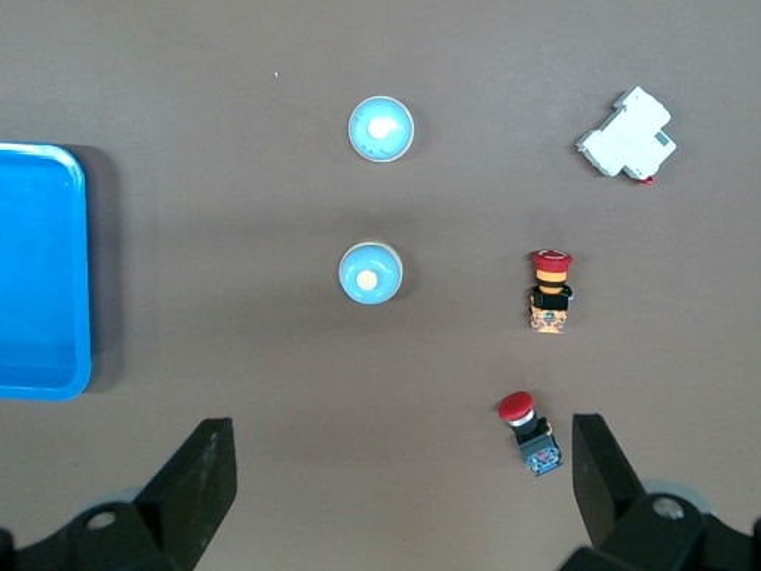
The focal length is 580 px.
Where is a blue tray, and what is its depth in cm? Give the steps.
Location: (27, 332)
Edge pixels: (26, 144), (26, 398)
Size in pixels = 398 - 144 = 254 px
True size ≈ 26.3 cm
Depth = focal length * true size / size in pixels = 580 * 26.3 / 254 = 60.1 cm
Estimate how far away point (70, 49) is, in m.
0.574
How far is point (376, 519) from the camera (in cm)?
62.3
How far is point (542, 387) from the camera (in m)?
0.598
